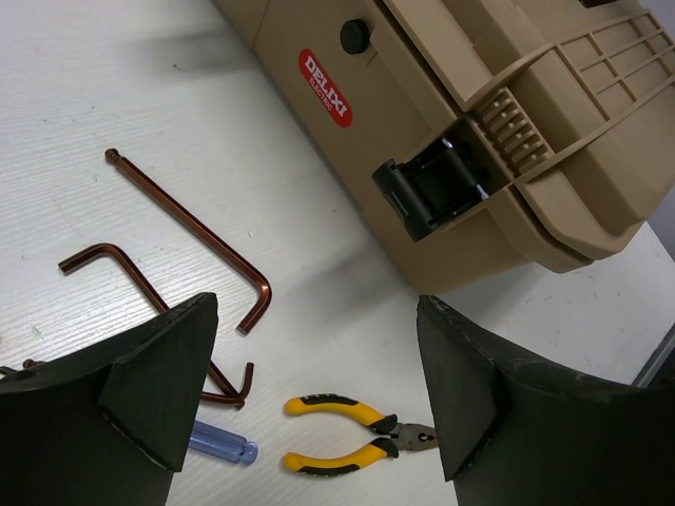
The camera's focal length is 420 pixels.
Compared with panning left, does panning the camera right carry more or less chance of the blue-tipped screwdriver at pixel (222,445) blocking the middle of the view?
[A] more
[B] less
[B] less
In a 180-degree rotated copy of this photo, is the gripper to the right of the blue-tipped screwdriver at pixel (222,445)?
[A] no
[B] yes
[A] no
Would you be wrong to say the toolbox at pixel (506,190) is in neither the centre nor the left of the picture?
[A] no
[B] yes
[A] no
